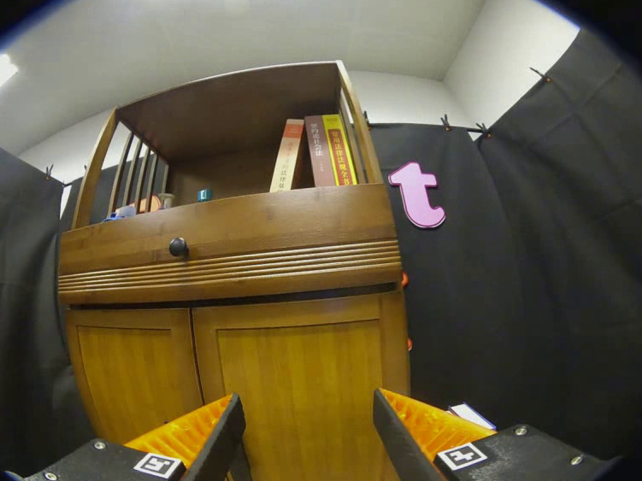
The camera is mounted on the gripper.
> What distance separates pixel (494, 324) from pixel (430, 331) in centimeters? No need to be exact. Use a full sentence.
The estimated distance from pixel (430, 331) to pixel (494, 324) is 19 cm.
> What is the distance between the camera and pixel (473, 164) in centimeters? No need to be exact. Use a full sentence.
Pixel (473, 164) appears at a camera distance of 71 cm.
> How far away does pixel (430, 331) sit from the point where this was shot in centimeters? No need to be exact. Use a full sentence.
From the viewpoint of this photo, pixel (430, 331) is 55 cm away.
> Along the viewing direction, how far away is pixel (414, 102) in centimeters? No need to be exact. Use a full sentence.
Pixel (414, 102) lies at roughly 121 cm from the camera.
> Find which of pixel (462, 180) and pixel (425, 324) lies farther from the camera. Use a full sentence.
Out of pixel (462, 180) and pixel (425, 324), the one further from the camera is pixel (462, 180).
